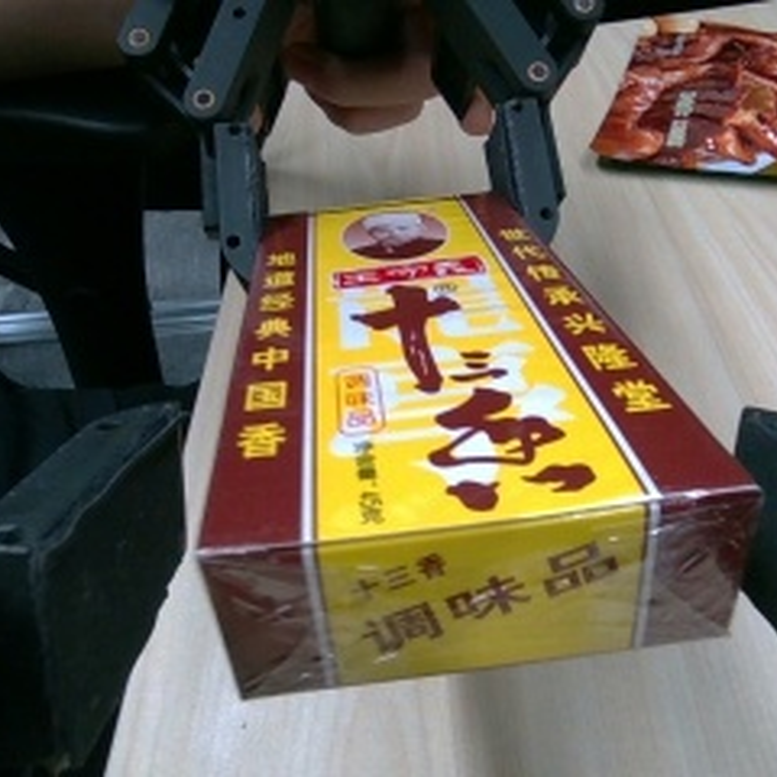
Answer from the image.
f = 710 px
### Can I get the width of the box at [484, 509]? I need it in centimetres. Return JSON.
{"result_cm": 6.0}

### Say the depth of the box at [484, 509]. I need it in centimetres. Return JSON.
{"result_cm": 7.8}

